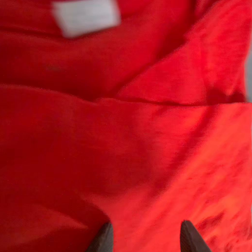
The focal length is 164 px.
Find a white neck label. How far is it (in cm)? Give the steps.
Position in the image: (88, 16)
Edge pixels: (56, 20), (120, 15)
Apparent span = sqrt((120 - 56)**2 + (20 - 15)**2) = 64 px
Real span ~ 3.0 cm
Depth = focal length * real span / apparent span = 164 * 3.0 / 64 = 7.7 cm
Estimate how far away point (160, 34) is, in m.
0.095
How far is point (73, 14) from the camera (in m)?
0.072
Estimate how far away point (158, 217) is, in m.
0.112
